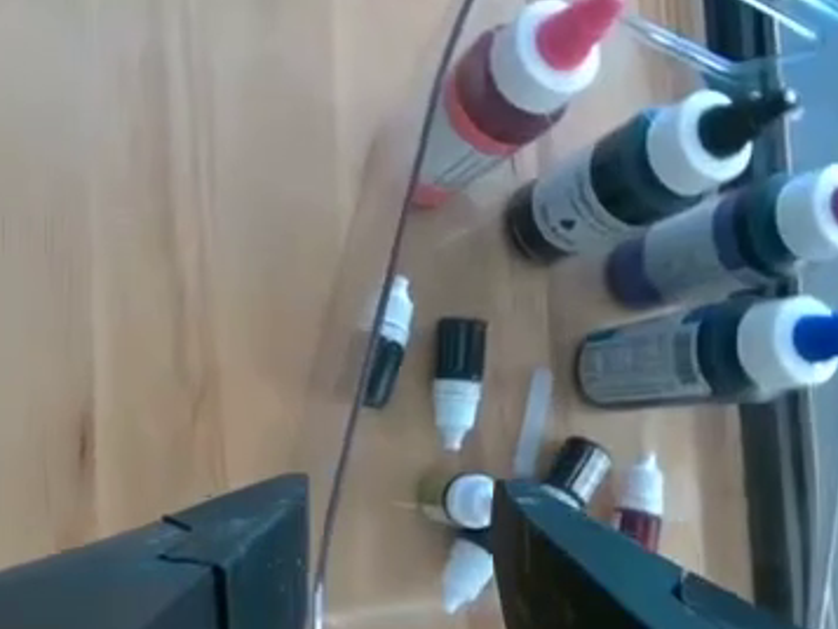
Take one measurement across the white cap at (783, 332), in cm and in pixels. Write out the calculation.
True size ≈ 2.7 cm
Opposite edges: (778, 301), (794, 389)
Size in pixels = sqrt((794 - 778)^2 + (389 - 301)^2) = 89 px
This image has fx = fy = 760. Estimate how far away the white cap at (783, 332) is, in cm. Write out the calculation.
Depth = focal length * true size / size in pixels = 760 * 2.7 / 89 = 23.1 cm
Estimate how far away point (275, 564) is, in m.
0.080
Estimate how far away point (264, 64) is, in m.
0.284
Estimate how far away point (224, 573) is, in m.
0.065
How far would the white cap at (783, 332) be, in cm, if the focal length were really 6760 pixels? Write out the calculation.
Depth = focal length * true size / size in pixels = 6760 * 2.7 / 89 = 205.1 cm
